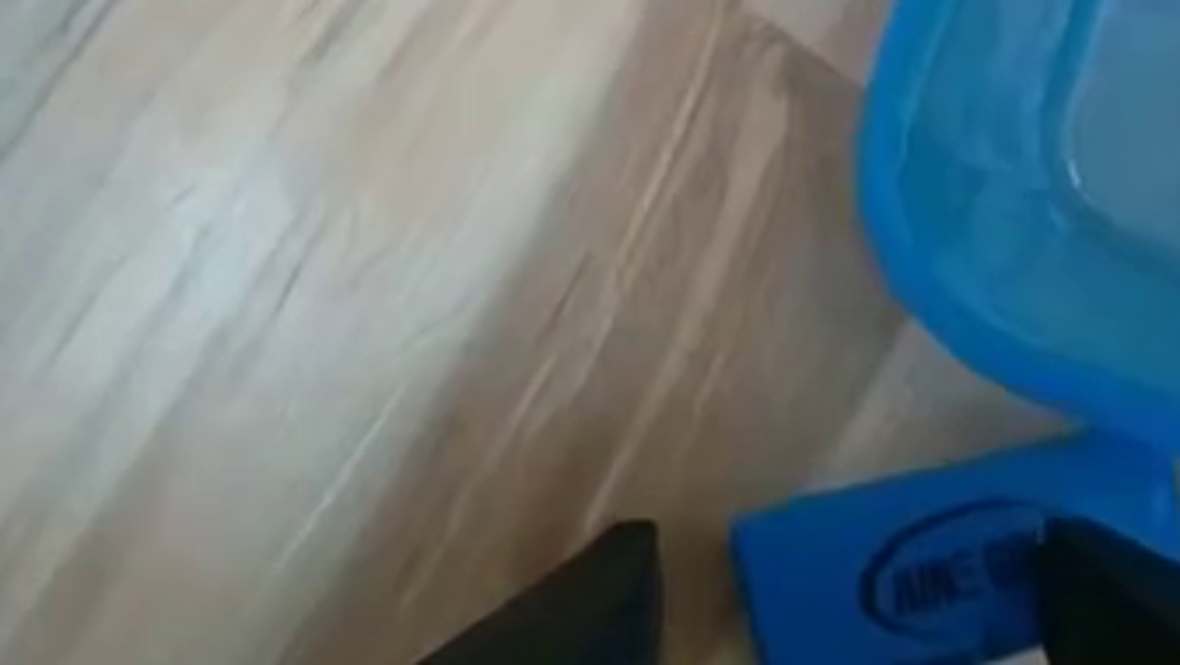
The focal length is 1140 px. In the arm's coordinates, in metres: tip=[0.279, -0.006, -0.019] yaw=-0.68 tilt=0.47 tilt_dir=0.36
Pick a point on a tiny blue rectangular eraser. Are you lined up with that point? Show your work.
Tiny blue rectangular eraser: at (954, 575)
Spot straight below the gripper: (841, 572)
Offset right in the image ~ 0.009 m
Offset up in the image ~ 0.000 m
Image right, in the arm's axes = (cos(yaw), sin(yaw)) = (cos(-0.68), sin(-0.68)) = (0.778, -0.629)
Image up, in the arm's axes = (-sin(yaw), cos(yaw)) = (0.629, 0.778)
Move = offset right * image right + offset up * image up = 0.009 * (0.778, -0.629) + 0.000 * (0.629, 0.778) = (0.007, -0.006) m
Goal = tip + move = (0.279, -0.006) + (0.007, -0.006) = (0.286, -0.012) m
Length of the move = sqrt(0.007**2 + (-0.006)**2) = 0.009 m
Lined up (within 0.02 m)? 0.009 < 0.02, so yes
